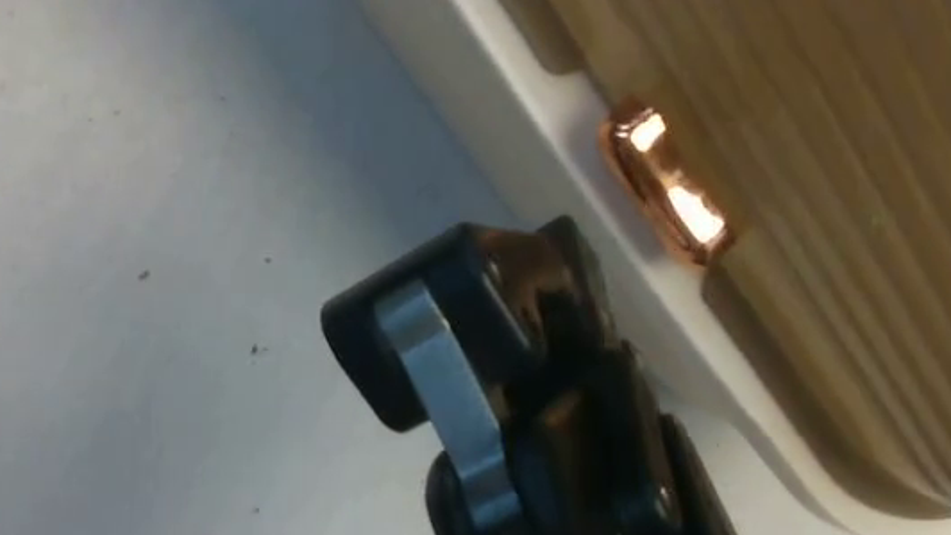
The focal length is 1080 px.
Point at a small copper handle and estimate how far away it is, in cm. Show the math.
Location: (662, 183)
Endpoints: (616, 108), (714, 254)
Size in the image = sqrt((714 - 616)^2 + (254 - 108)^2) = 176 px
True size ≈ 4.1 cm
Distance = focal length * true size / size in the image = 1080 * 4.1 / 176 = 25.2 cm
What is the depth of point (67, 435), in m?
0.362
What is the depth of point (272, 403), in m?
0.382
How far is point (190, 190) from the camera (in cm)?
35.3
